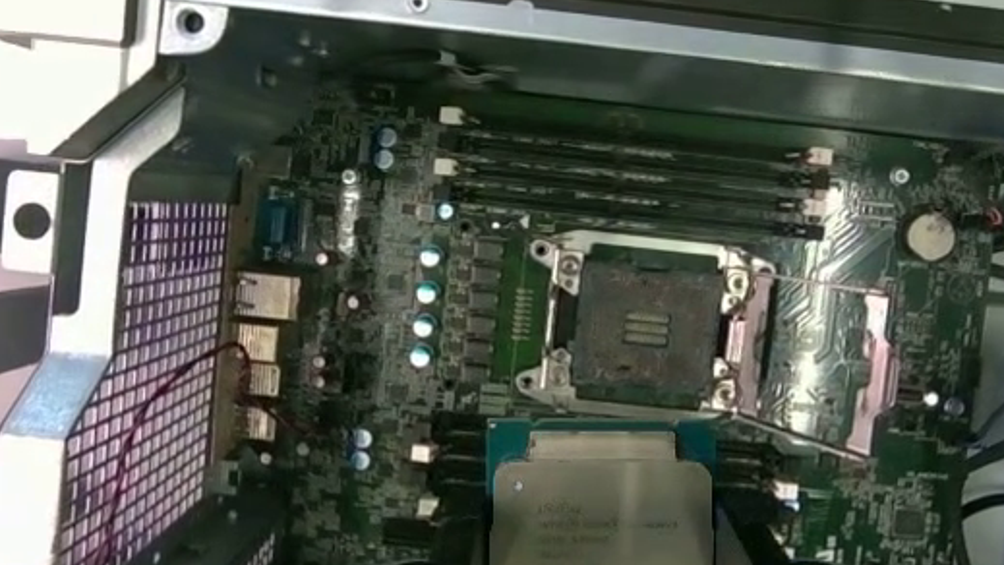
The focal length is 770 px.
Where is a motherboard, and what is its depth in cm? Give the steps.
Position in the image: (469, 258)
Endpoints: (236, 329), (975, 371)
Size in the image = sqrt((975 - 236)^2 + (371 - 329)^2) = 740 px
True size: about 30.2 cm
Distance from the camera = focal length * true size / size in the image = 770 * 30.2 / 740 = 31.4 cm
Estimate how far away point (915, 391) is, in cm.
31.2
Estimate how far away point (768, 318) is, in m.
0.323
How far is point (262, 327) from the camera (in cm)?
29.2
